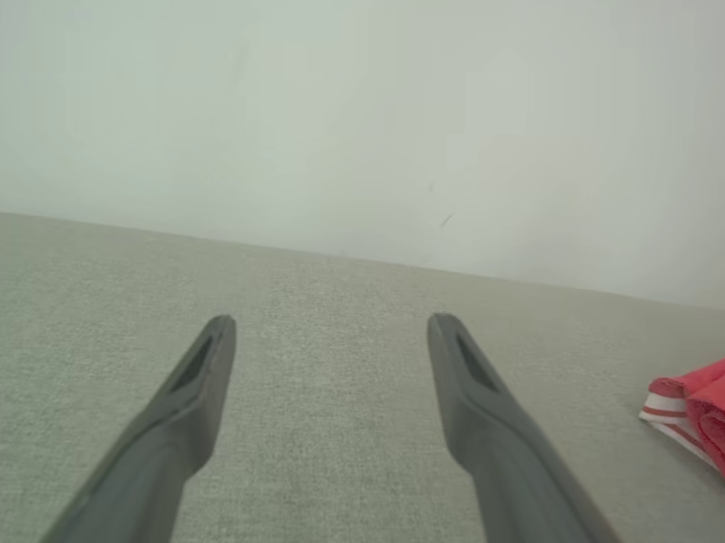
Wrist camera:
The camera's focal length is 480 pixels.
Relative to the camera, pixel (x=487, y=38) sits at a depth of 20.5 in.
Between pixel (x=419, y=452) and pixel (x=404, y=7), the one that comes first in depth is pixel (x=419, y=452).
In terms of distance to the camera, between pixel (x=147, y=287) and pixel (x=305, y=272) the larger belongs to pixel (x=305, y=272).
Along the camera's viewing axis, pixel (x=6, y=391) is 7.5 in out.
